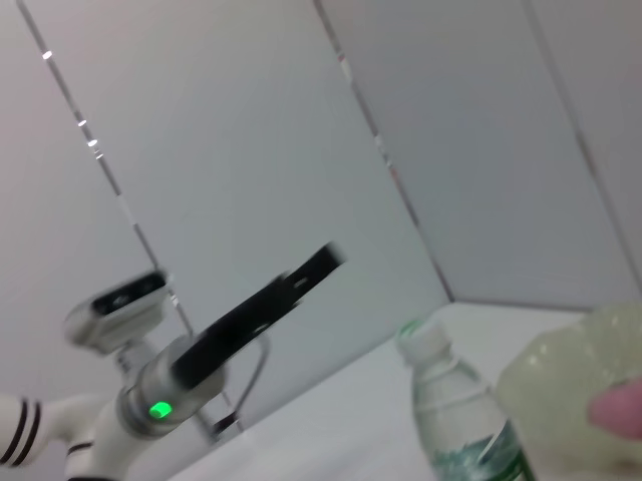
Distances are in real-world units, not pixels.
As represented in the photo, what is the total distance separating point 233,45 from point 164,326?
1.422 ft

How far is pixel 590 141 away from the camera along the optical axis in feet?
2.047

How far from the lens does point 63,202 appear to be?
2.781 ft

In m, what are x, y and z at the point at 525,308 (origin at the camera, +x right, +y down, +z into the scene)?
(0.278, 0.094, 0.861)

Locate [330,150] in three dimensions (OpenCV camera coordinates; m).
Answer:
(0.004, -0.147, 0.974)

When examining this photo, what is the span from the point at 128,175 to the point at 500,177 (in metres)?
0.515

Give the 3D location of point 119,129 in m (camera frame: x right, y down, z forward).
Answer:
(-0.297, -0.160, 0.873)

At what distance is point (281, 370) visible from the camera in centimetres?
95.3

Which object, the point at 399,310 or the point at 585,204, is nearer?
the point at 585,204

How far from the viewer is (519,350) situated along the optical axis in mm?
741

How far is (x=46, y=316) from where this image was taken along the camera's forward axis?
2.767 feet

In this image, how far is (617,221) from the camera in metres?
0.644

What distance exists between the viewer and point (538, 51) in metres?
0.623

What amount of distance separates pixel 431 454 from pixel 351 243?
23.95 inches

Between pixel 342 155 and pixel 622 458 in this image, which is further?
pixel 342 155

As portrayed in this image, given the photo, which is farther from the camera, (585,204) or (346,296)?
(346,296)

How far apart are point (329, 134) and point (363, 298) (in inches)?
10.70

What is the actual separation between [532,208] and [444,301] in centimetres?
32.8

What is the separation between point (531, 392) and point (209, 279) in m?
0.520

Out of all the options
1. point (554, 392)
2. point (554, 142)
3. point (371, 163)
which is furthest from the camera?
point (371, 163)

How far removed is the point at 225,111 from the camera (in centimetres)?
92.0

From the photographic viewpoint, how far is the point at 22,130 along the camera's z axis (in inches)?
32.67

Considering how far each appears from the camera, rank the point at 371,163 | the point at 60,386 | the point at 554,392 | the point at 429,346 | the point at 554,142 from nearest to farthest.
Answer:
the point at 429,346
the point at 554,392
the point at 554,142
the point at 60,386
the point at 371,163
